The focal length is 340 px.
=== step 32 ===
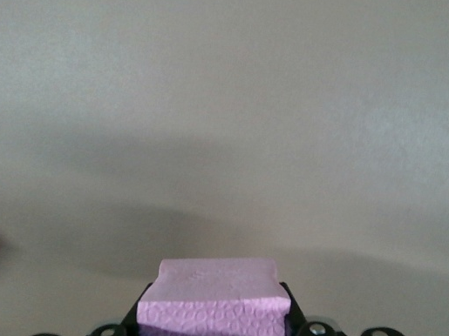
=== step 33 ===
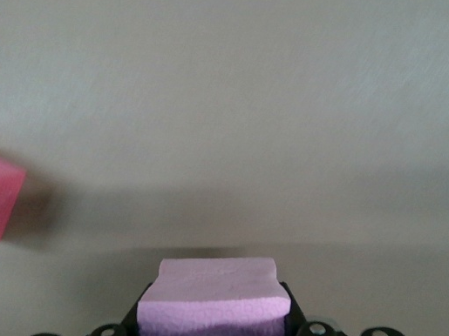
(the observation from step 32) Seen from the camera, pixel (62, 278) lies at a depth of 12.6 in.
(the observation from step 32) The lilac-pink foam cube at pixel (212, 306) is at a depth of 5.2 in.
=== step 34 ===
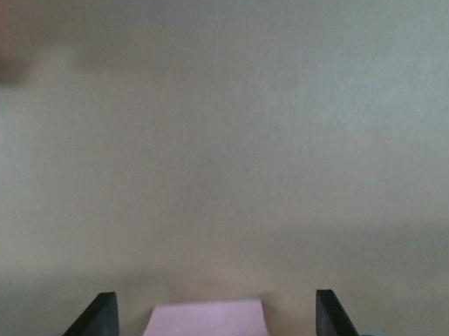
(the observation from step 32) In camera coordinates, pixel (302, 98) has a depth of 10.8 in.
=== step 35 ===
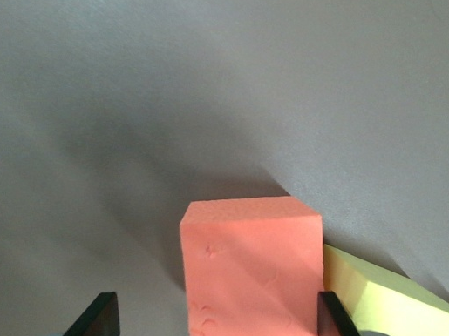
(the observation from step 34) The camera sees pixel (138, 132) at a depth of 7.9 in.
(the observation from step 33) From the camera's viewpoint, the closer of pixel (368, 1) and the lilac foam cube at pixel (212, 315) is the lilac foam cube at pixel (212, 315).
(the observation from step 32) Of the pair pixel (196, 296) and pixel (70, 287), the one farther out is pixel (70, 287).
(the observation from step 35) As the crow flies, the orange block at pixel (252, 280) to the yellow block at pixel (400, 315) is 2.5 in.
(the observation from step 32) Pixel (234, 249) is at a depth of 11.5 in.
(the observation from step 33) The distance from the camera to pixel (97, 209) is 10.1 in.
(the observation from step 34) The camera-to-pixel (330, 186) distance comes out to 7.9 in.
